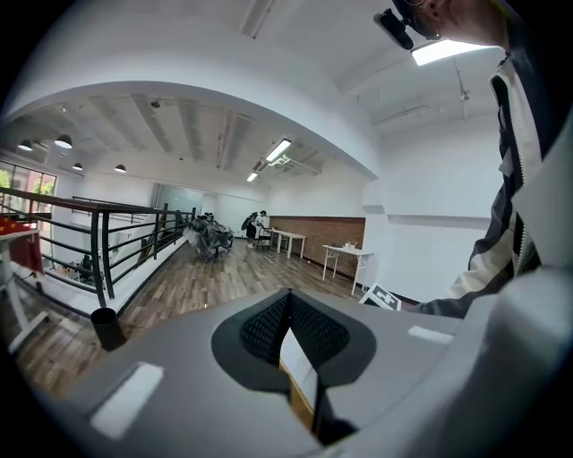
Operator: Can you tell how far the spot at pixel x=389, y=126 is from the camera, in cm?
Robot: ~186.8 centimeters
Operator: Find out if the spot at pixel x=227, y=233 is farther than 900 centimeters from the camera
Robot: no
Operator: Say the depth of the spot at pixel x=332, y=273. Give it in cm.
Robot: ~312.9 centimeters
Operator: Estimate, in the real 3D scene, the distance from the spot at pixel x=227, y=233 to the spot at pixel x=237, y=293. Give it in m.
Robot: ~2.265 meters
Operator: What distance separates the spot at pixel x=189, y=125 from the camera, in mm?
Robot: ~2825 millimeters
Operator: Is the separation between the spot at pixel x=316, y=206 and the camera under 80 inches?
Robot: no
